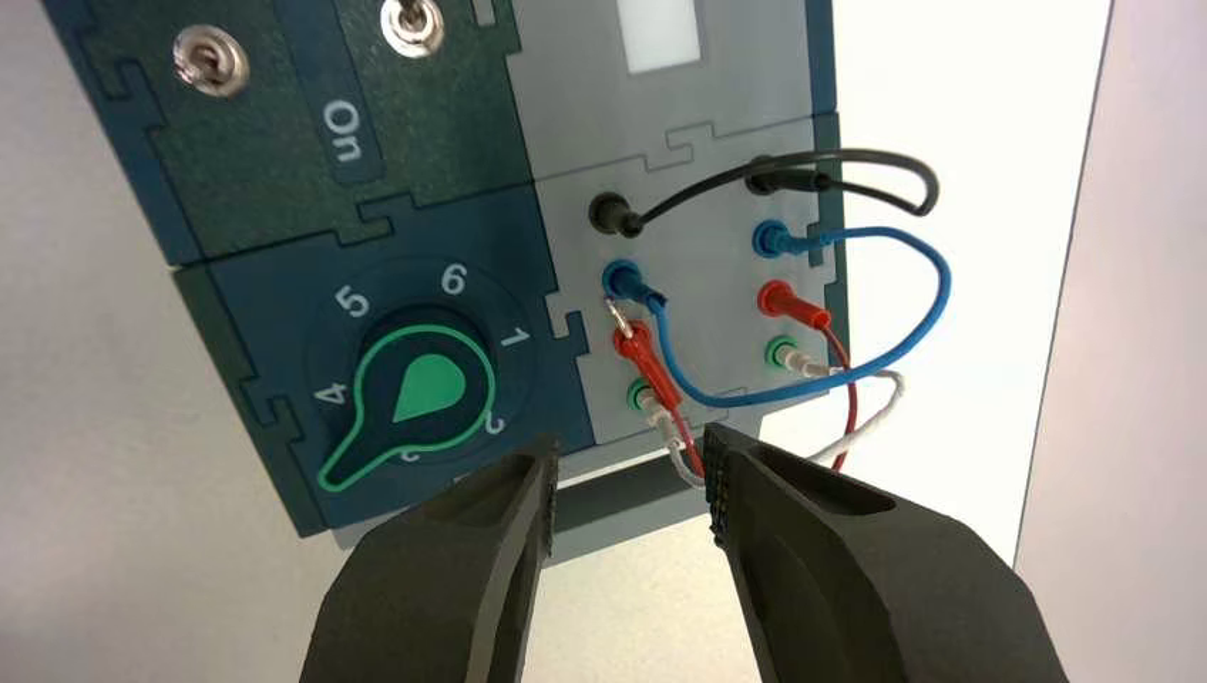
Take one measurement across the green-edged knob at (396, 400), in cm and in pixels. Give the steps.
Physical size ≈ 4.1 cm
Edge pixels: (374, 340), (419, 459)
Size in the image = √((419 - 374)² + (459 - 340)²) = 127 px
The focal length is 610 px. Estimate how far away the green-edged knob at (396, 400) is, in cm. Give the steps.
Distance = focal length × physical size / size in the image = 610 × 4.1 / 127 = 19.7 cm
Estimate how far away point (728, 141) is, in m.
0.207
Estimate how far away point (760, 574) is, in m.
0.113
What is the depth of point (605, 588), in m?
0.361
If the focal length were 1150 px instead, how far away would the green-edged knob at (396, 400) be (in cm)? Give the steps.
Distance = focal length × physical size / size in the image = 1150 × 4.1 / 127 = 37.1 cm
